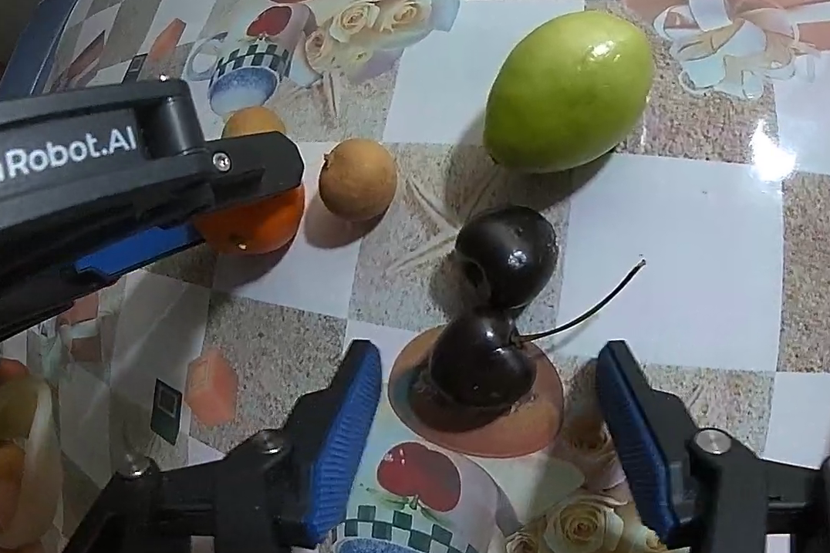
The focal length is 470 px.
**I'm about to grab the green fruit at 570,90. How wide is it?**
0.040 metres

